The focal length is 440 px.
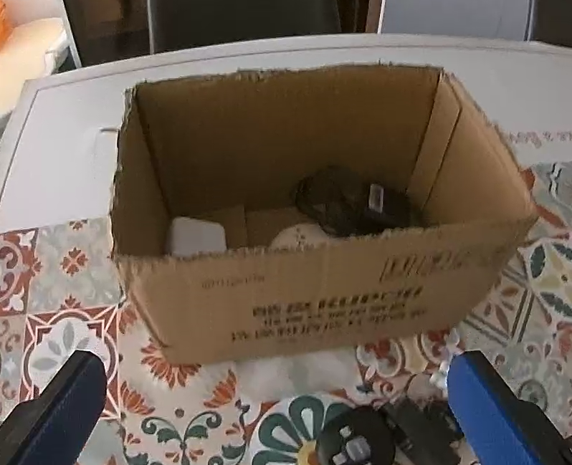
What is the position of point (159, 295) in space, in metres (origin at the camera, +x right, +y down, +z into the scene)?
(-0.065, 0.033, 0.220)

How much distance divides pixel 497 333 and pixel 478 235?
0.556 ft

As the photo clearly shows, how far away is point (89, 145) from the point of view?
471mm

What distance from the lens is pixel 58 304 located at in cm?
34.9

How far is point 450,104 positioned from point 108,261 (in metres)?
0.32

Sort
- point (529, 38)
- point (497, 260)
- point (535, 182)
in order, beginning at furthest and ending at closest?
point (529, 38) > point (535, 182) > point (497, 260)

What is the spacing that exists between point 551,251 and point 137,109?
0.40 m

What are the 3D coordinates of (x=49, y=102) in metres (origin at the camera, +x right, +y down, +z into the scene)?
(-0.325, -0.179, 0.527)

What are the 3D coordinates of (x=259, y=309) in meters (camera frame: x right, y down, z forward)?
(-0.015, 0.044, 0.248)

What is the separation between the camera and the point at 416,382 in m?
0.32

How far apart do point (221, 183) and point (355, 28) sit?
111.4cm

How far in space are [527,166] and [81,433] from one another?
1.704 ft

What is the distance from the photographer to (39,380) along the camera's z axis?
30.5cm

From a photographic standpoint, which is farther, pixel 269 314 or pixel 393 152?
pixel 393 152

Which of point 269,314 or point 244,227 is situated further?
point 244,227

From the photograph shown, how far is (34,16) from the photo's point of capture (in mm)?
1231

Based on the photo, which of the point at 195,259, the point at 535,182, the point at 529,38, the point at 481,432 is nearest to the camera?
the point at 481,432

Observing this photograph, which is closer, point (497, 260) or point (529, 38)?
point (497, 260)

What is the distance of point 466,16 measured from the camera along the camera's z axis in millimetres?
1063

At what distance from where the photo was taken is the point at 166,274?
204 mm

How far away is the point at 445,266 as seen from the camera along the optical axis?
0.24m

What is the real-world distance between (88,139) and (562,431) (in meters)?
0.57

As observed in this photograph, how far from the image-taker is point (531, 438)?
70 mm
